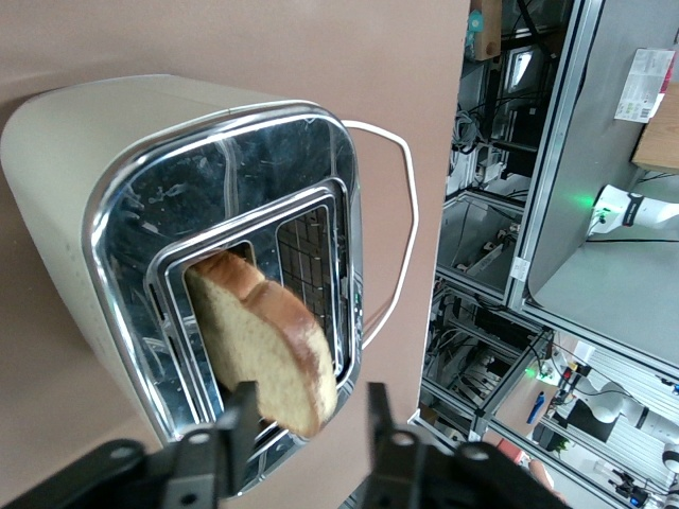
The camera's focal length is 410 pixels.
Measured sideways from the fingers, the position of the bread located at (260, 333) is 2.6cm left.
Relative to the jaws, the side-to-side position of the toaster located at (142, 175) is 6.6cm left.
The z-distance from the camera to the toaster located at (142, 175) is 15.7cm.
In the pointing direction, the distance still to close between the jaws and the bread located at (260, 333) is 2.4cm.
